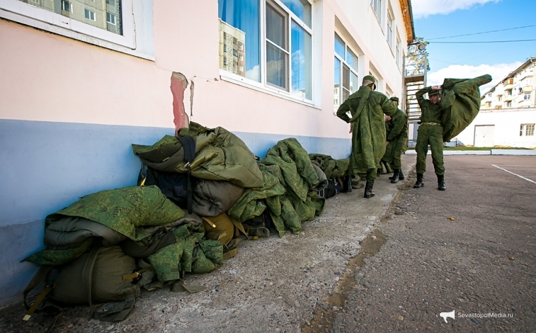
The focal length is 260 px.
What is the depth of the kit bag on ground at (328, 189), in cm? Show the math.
Edge pixels: (335, 180), (321, 197)
Physical size ≈ 33.4 cm
Size in pixels = sqrt((335 - 321)^2 + (197 - 180)^2) = 22 px
Depth = focal length * physical size / size in pixels = 260 * 33.4 / 22 = 394.7 cm
